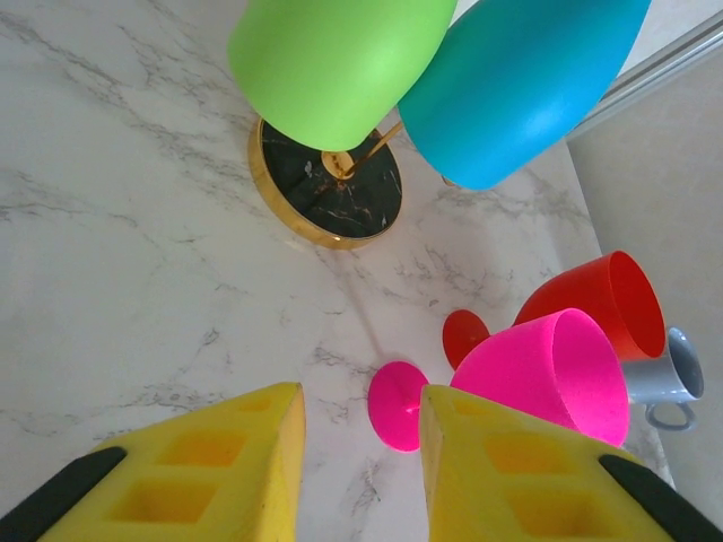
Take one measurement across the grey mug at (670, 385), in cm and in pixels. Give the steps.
Physical size ≈ 8.8 cm
Edge pixels: (646, 404), (699, 363)
Size in pixels = √((699 − 646)² + (404 − 363)²) = 67 px
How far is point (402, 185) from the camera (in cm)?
47.6
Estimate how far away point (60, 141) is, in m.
0.286
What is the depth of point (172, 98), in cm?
34.6
